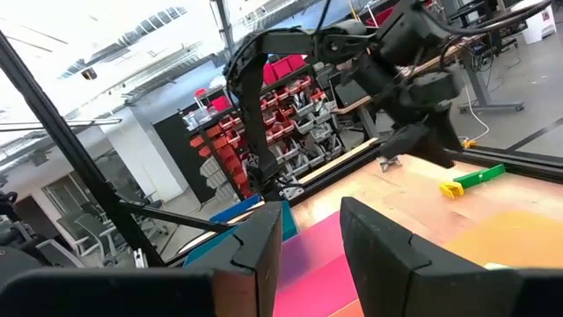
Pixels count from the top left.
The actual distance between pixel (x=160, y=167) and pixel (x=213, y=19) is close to 2.527 metres.
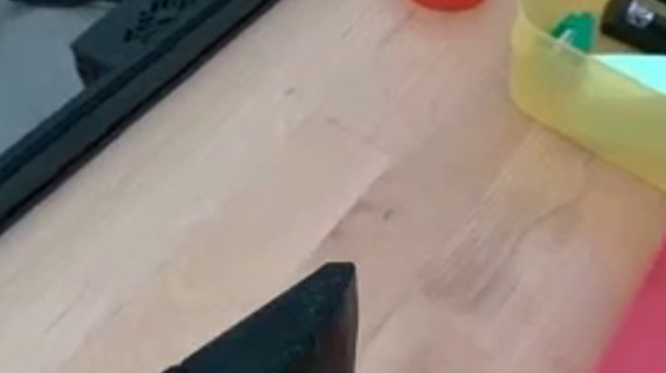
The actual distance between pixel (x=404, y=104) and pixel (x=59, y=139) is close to 0.167 metres.
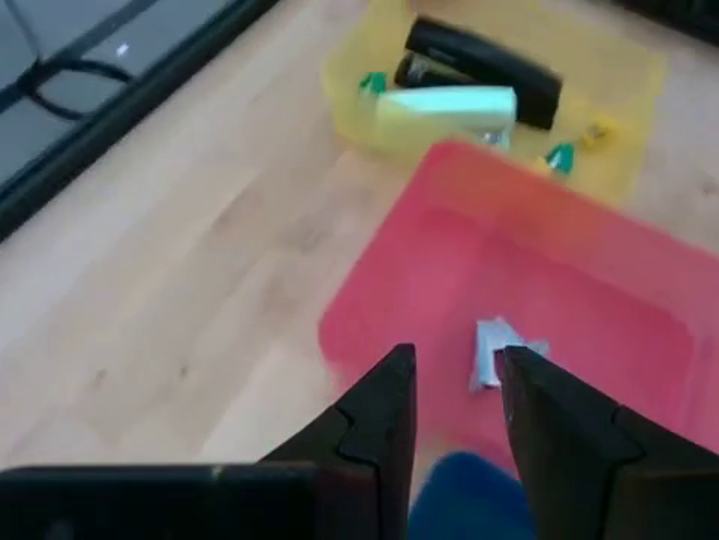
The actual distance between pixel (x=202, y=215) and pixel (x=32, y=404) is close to 0.164 metres.
